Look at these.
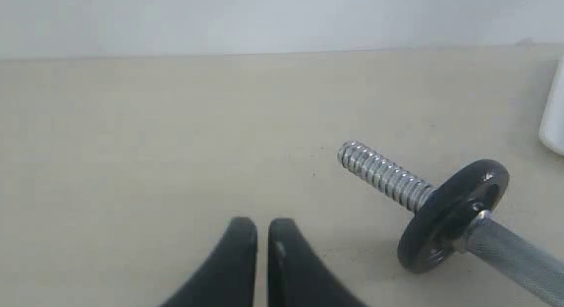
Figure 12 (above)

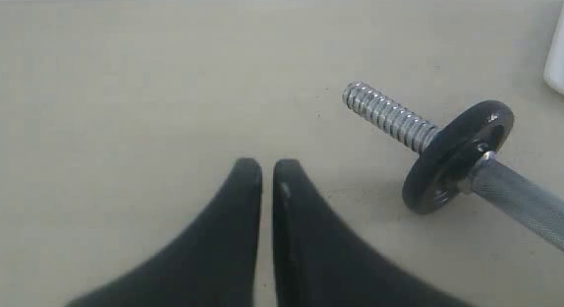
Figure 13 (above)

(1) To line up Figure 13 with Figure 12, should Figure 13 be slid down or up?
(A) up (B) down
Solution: B
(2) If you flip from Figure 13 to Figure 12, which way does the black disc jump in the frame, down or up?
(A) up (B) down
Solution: B
